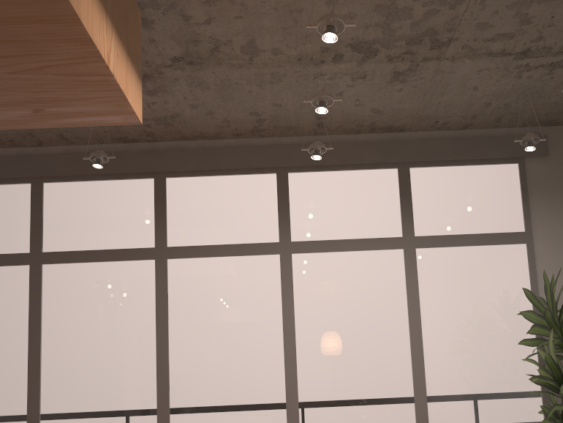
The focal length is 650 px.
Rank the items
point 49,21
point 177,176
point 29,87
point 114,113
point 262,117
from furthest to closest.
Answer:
point 177,176 > point 262,117 > point 114,113 > point 29,87 > point 49,21

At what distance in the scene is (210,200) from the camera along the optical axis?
213 inches

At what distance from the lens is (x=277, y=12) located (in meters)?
3.72

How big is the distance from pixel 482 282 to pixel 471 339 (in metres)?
0.47

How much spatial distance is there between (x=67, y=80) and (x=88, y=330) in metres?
2.95

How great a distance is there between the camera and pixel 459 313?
5140mm

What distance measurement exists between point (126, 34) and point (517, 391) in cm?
393

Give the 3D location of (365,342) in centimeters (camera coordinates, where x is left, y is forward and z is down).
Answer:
(-68, 510, 105)

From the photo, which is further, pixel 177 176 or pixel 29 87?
pixel 177 176

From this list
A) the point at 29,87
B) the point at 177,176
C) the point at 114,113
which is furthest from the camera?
the point at 177,176

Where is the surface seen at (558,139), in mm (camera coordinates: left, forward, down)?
(-2354, 5507, -607)

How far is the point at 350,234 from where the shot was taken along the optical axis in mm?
5321

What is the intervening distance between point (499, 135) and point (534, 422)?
238cm

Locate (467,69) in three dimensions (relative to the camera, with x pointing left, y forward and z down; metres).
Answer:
(-1.27, 4.47, -0.95)

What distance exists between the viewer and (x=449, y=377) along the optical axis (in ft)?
16.4

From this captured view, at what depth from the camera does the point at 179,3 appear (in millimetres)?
3604

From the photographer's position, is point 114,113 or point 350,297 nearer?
point 114,113

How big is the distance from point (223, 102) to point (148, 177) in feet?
3.45

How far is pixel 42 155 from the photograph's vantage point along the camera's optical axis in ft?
18.0

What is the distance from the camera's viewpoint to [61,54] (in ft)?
8.19

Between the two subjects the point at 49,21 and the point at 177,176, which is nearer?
the point at 49,21

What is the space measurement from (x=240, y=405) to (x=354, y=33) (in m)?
2.88

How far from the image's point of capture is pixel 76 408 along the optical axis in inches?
197
